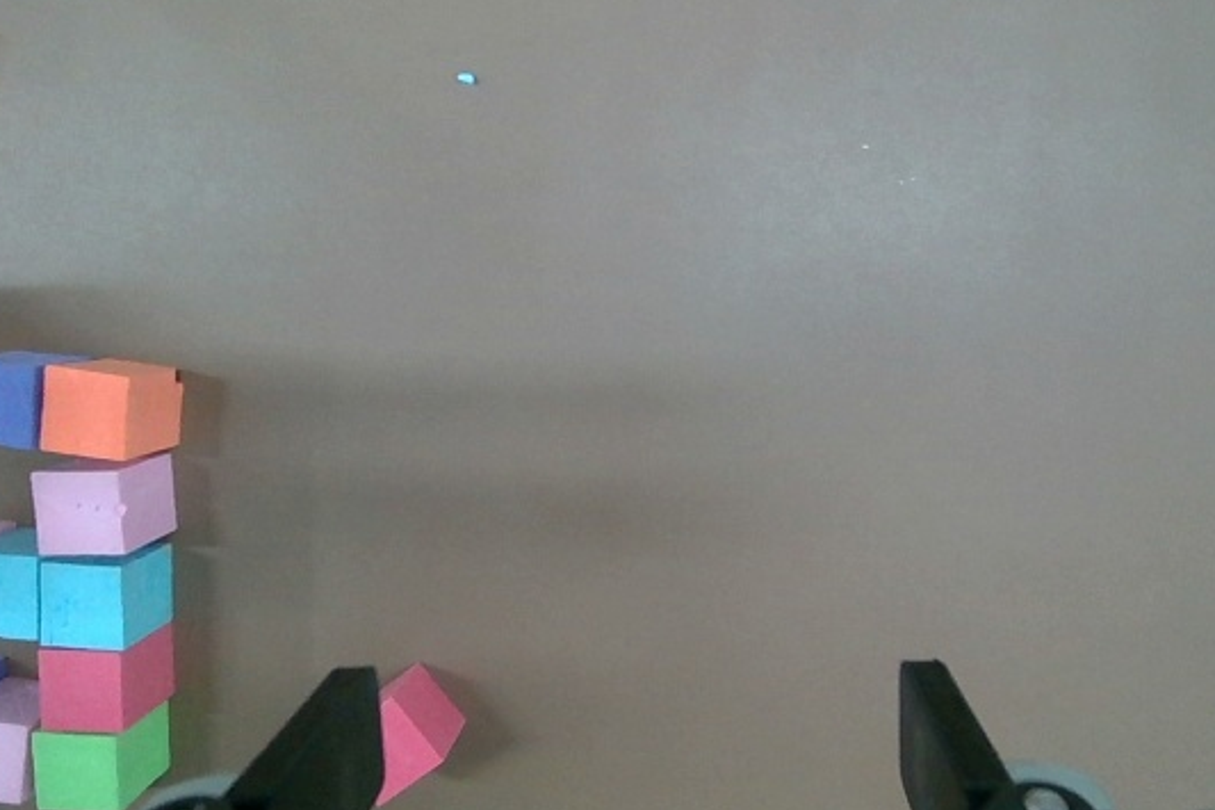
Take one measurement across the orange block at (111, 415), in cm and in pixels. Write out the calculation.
Physical size ≈ 6.7 cm
Edge pixels: (108, 459), (115, 362)
Size in pixels = √((115 - 108)² + (459 - 362)²) = 97 px
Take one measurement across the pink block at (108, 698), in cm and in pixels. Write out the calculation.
Physical size ≈ 5.8 cm
Edge pixels: (105, 650), (110, 730)
Size in pixels = √((110 - 105)² + (730 - 650)²) = 80 px
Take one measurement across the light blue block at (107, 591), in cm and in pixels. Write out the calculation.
Physical size ≈ 6.5 cm
Edge pixels: (107, 557), (107, 649)
Size in pixels = 649 - 557 = 92 px
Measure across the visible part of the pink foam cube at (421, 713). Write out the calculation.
Physical size ≈ 7.8 cm
Edge pixels: (419, 778), (424, 666)
Size in pixels = √((424 - 419)² + (778 - 666)²) = 112 px
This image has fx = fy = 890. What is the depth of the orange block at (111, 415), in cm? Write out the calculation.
Depth = focal length × physical size / size in pixels = 890 × 6.7 / 97 = 61.5 cm
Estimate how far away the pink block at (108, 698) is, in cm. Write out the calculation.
Depth = focal length × physical size / size in pixels = 890 × 5.8 / 80 = 64.5 cm
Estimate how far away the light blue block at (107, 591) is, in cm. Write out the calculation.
Depth = focal length × physical size / size in pixels = 890 × 6.5 / 92 = 62.9 cm
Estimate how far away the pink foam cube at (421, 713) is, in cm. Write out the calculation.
Depth = focal length × physical size / size in pixels = 890 × 7.8 / 112 = 62.0 cm
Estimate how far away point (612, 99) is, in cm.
62.4
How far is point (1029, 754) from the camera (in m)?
0.662
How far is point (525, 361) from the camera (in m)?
0.645
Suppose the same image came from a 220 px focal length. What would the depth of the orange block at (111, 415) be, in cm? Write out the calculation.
Depth = focal length × physical size / size in pixels = 220 × 6.7 / 97 = 15.2 cm
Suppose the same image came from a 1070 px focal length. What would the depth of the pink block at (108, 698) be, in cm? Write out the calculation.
Depth = focal length × physical size / size in pixels = 1070 × 5.8 / 80 = 77.6 cm
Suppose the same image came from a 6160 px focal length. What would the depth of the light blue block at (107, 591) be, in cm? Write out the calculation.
Depth = focal length × physical size / size in pixels = 6160 × 6.5 / 92 = 435.2 cm
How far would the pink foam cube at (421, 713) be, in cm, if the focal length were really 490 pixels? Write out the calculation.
Depth = focal length × physical size / size in pixels = 490 × 7.8 / 112 = 34.1 cm
